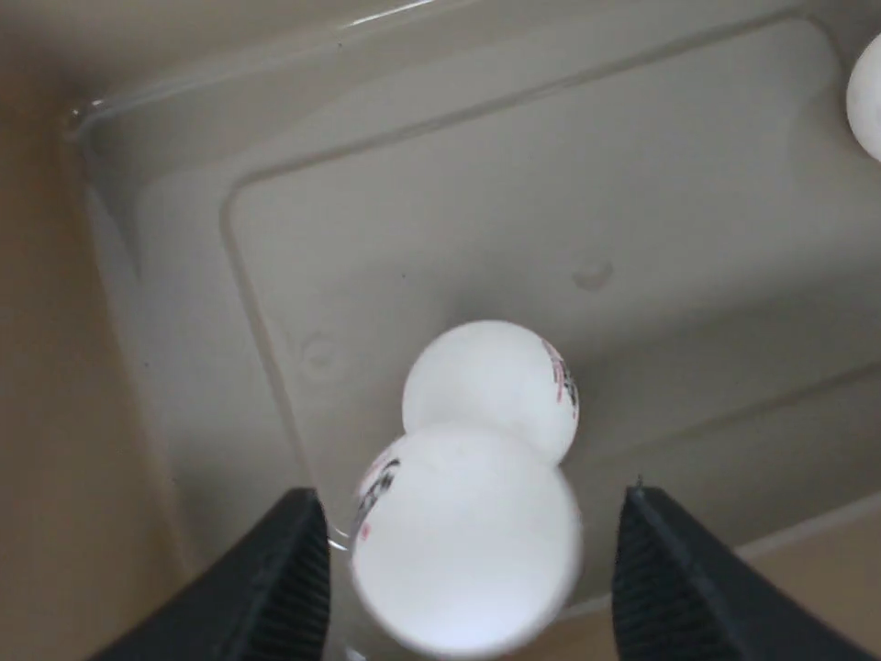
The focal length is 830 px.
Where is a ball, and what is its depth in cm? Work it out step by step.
Pixel: (487, 375)
Edges: (412, 367), (577, 402)
Span in pixels = √((577 − 412)² + (402 − 367)²) = 169 px
Physical span ≈ 3.7 cm
Depth = focal length × physical span / span in pixels = 830 × 3.7 / 169 = 18.2 cm
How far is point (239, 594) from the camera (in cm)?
8.6
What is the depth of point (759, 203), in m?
0.223
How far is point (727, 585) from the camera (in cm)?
8.7
